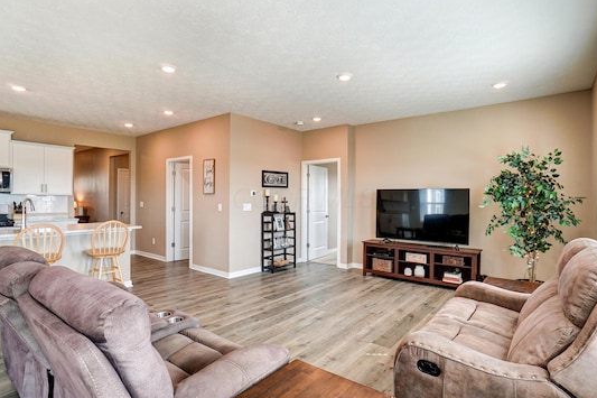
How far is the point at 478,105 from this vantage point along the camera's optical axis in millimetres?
4616

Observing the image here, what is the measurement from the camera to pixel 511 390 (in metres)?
1.25

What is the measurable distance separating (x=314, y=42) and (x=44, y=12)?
6.78 feet

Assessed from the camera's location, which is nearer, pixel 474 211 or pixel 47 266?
pixel 47 266

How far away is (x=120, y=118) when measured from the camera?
5535 mm

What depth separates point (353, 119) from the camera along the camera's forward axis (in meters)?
5.49

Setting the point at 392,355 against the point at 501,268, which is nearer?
the point at 392,355

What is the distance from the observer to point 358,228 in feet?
19.3

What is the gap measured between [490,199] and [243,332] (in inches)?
146

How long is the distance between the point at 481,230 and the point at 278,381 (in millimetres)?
4379

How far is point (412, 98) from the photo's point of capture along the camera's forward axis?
430 centimetres

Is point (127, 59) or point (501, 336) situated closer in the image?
point (501, 336)

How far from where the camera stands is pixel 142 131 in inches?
262

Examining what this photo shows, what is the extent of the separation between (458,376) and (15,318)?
199cm

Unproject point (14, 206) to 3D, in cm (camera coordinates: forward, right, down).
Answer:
(568, -499, 14)

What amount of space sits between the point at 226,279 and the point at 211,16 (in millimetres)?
3781

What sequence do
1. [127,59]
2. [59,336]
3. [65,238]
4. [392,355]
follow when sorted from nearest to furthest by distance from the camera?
[59,336], [392,355], [127,59], [65,238]

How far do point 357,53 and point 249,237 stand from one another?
11.6 ft

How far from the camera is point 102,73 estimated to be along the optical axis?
3542 millimetres

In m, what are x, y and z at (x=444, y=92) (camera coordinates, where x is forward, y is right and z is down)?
(4.05, 1.88, -1.37)

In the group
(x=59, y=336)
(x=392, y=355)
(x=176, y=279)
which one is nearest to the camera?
(x=59, y=336)

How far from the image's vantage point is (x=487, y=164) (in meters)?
4.59

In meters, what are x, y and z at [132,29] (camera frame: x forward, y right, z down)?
(2.61, -1.35, -1.38)
